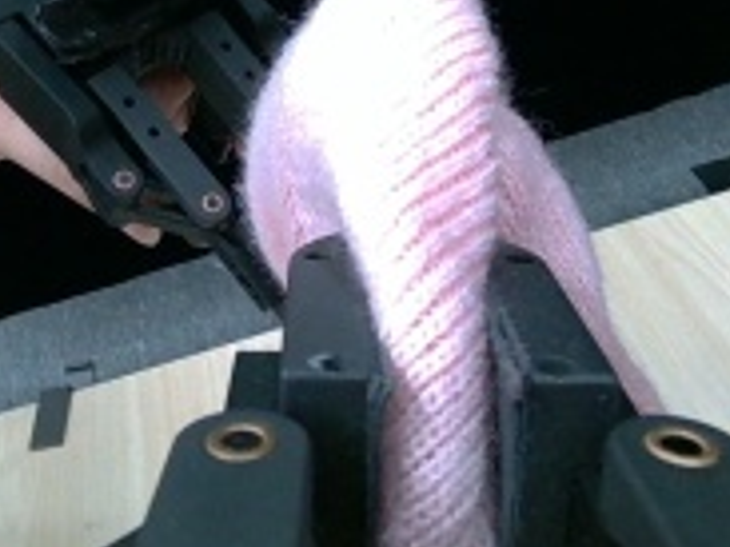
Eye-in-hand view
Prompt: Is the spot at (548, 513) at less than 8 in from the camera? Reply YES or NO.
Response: YES.

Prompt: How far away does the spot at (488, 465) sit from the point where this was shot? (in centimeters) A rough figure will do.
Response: 9 cm or so.

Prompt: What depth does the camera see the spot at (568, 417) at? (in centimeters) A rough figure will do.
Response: About 8 cm from the camera.

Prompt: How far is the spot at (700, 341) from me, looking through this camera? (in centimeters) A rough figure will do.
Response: About 50 cm from the camera.

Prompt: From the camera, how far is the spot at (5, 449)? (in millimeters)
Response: Close to 531 mm.

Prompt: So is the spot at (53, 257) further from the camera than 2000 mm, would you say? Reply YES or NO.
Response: NO.

